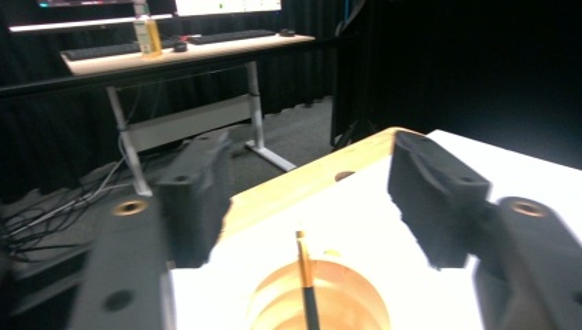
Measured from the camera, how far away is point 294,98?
2650mm

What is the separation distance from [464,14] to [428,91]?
0.297m

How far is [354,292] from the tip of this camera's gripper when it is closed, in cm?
12.0

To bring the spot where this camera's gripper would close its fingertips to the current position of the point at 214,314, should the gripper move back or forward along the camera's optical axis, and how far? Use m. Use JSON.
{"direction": "forward", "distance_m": 0.158}

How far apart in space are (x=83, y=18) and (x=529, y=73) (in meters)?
1.645

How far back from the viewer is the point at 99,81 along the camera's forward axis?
0.848 meters

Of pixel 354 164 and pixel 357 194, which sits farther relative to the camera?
pixel 354 164

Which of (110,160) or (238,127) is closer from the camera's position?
(110,160)

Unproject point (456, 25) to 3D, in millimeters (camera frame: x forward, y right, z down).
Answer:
(1067, 597, -504)

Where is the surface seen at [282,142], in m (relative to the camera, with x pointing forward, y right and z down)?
(2.140, -0.064, -0.164)

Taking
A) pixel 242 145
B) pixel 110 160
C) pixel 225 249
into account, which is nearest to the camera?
pixel 225 249

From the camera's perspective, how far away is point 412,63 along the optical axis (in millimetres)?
1257

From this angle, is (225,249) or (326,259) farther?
(225,249)

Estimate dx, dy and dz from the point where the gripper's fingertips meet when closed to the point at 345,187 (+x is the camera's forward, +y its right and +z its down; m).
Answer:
(0.331, 0.071, 0.031)

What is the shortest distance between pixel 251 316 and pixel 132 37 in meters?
1.727

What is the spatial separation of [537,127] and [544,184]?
663mm

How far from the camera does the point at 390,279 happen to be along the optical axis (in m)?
0.296

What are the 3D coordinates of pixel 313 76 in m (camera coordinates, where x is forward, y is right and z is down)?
(2.714, 0.206, -0.809)

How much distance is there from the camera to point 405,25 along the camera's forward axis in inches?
48.73

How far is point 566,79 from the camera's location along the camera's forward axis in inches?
33.40

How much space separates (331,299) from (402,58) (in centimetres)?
129.7

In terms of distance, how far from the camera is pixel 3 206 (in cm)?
152.6

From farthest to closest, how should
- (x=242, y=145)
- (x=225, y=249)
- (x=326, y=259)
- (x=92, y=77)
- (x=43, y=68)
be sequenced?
(x=242, y=145) → (x=43, y=68) → (x=92, y=77) → (x=225, y=249) → (x=326, y=259)

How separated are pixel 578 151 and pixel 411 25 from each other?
72.9cm

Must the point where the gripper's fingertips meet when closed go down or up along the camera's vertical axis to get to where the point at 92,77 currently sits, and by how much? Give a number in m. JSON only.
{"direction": "up", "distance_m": 0.249}

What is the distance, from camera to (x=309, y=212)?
0.396 m

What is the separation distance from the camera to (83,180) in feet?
5.734
